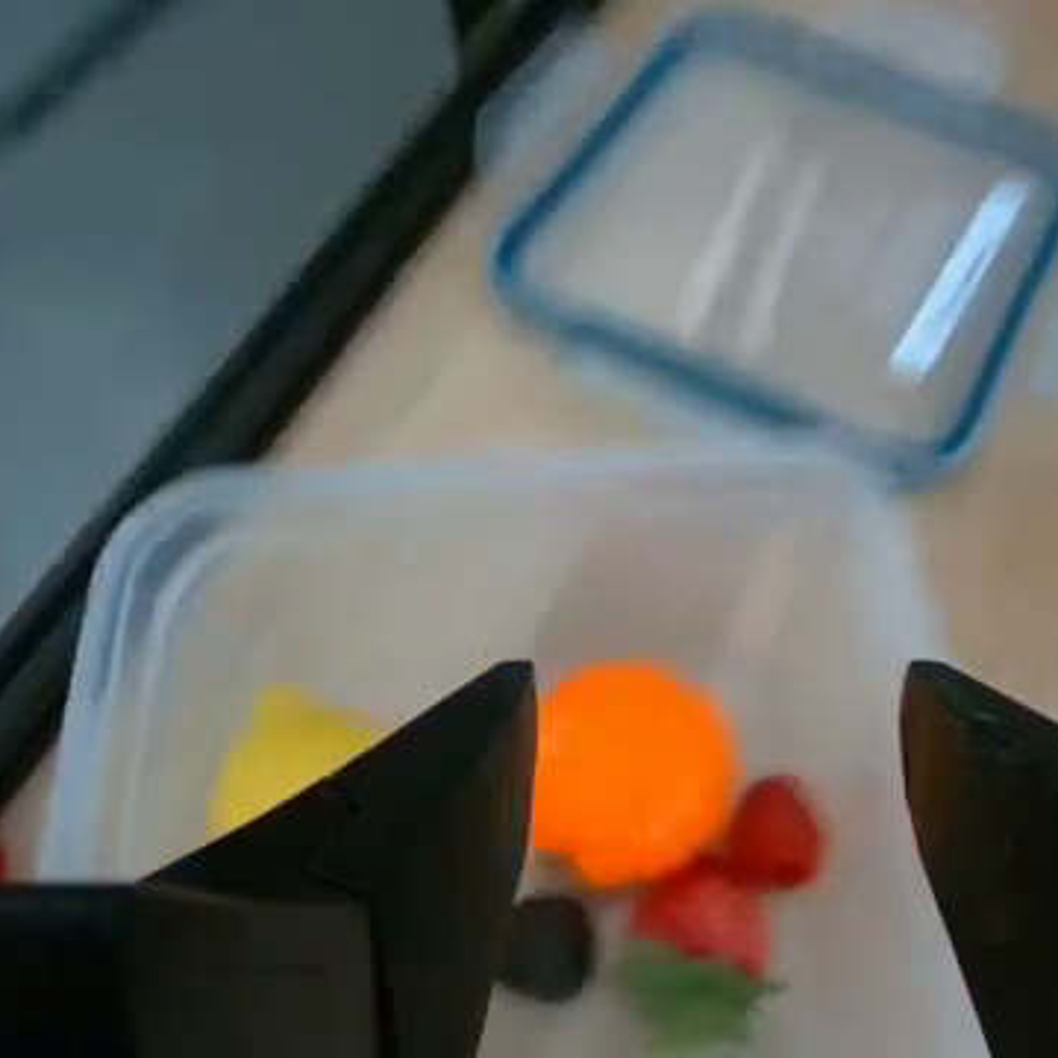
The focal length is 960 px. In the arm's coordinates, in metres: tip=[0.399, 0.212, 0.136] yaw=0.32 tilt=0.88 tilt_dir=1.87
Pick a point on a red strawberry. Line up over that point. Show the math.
Red strawberry: at (777, 839)
Spot straight below the gripper: (678, 885)
Error right in the picture ≈ 0.024 m
Error up in the picture ≈ 0.011 m
Picture right, in the arm's axes = (cos(yaw), sin(yaw)) = (cos(0.32), sin(0.32)) = (0.949, 0.315)
Picture up, in the arm's axes = (-sin(yaw), cos(yaw)) = (-0.315, 0.949)
Move = error right × picture right + error up × picture up = 0.024 × (0.949, 0.315) + 0.011 × (-0.315, 0.949) = (0.019, 0.018) m
Target = tip + move = (0.399, 0.212) + (0.019, 0.018) = (0.418, 0.230) m
Length of the move = √(0.019² + 0.018²) = 0.026 m
Lined up before the move (within 0.02 m)? 0.026 ≥ 0.02, so no
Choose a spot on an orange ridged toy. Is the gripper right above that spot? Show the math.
Orange ridged toy: at (639, 762)
Spot straight below the gripper: (678, 885)
Error right in the picture ≈ -0.008 m
Error up in the picture ≈ 0.024 m
Picture right, in the arm's axes = (cos(yaw), sin(yaw)) = (cos(0.32), sin(0.32)) = (0.949, 0.315)
Picture up, in the arm's axes = (-sin(yaw), cos(yaw)) = (-0.315, 0.949)
Move = error right × picture right + error up × picture up = -0.008 × (0.949, 0.315) + 0.024 × (-0.315, 0.949) = (-0.015, 0.020) m
Target = tip + move = (0.399, 0.212) + (-0.015, 0.020) = (0.384, 0.232) m
Length of the move = √((-0.015)² + 0.020²) = 0.025 m
Lined up (within 0.02 m)? 0.025 ≥ 0.02, so no
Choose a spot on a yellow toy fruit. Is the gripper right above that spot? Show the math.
Yellow toy fruit: at (298, 739)
Spot straight below the gripper: (678, 885)
Error right in the picture ≈ -0.082 m
Error up in the picture ≈ 0.028 m
Picture right, in the arm's axes = (cos(yaw), sin(yaw)) = (cos(0.32), sin(0.32)) = (0.949, 0.315)
Picture up, in the arm's axes = (-sin(yaw), cos(yaw)) = (-0.315, 0.949)
Move = error right × picture right + error up × picture up = -0.082 × (0.949, 0.315) + 0.028 × (-0.315, 0.949) = (-0.087, 0.001) m
Target = tip + move = (0.399, 0.212) + (-0.087, 0.001) = (0.312, 0.213) m
Length of the move = √((-0.087)² + 0.001²) = 0.087 m
Lined up (within 0.02 m)? 0.087 ≥ 0.02, so no
